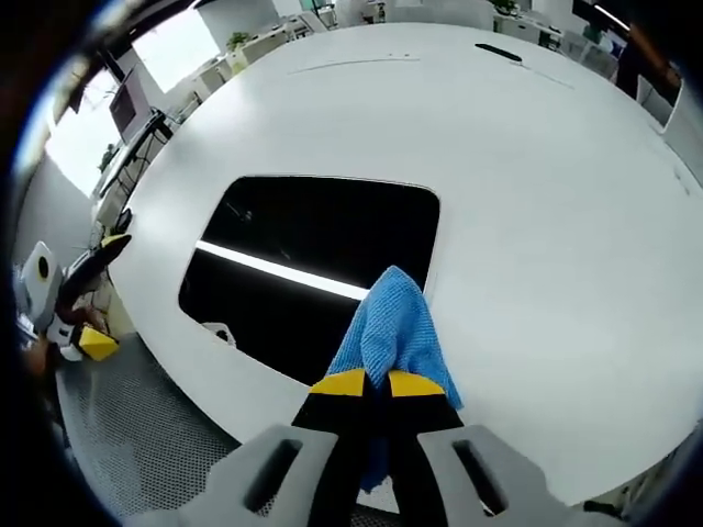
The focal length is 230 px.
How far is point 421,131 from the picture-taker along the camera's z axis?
0.658 ft

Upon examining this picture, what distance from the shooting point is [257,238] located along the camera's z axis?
0.184m

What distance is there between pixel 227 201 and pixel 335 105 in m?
0.180

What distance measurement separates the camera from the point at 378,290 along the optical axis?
11.5 cm

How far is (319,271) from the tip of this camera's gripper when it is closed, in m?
0.074

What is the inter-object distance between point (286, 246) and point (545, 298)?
7.89 inches

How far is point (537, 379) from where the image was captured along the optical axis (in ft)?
0.360

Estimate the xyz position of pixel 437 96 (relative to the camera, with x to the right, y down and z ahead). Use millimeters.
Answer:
(95, -216, 224)

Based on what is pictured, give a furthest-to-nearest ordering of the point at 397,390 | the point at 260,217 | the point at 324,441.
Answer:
the point at 260,217 > the point at 397,390 > the point at 324,441

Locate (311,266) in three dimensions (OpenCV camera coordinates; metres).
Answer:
(-0.037, 0.000, 0.164)

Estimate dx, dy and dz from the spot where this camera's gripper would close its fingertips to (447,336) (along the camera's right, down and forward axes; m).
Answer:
(0.041, -0.011, 0.005)

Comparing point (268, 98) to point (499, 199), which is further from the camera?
point (268, 98)

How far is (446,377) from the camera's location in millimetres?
103

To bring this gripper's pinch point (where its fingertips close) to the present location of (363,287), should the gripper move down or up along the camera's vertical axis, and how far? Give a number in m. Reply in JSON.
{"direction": "up", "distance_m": 0.041}

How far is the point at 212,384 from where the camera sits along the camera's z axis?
14.9cm

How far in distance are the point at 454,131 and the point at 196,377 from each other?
349mm

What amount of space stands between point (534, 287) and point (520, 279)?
1.3cm

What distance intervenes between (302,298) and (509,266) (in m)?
0.148

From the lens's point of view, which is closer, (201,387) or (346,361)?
(346,361)

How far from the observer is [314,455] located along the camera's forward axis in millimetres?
46

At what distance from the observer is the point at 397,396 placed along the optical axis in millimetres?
78

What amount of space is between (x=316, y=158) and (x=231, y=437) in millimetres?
269

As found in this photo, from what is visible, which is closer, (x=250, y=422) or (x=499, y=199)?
(x=250, y=422)

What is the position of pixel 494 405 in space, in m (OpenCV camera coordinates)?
(0.085, 0.091, 0.111)

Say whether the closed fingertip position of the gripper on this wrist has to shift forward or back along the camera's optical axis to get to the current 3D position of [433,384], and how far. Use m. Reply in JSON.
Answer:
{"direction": "back", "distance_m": 0.043}

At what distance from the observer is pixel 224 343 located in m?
0.160

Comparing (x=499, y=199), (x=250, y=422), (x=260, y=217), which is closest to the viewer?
(x=250, y=422)
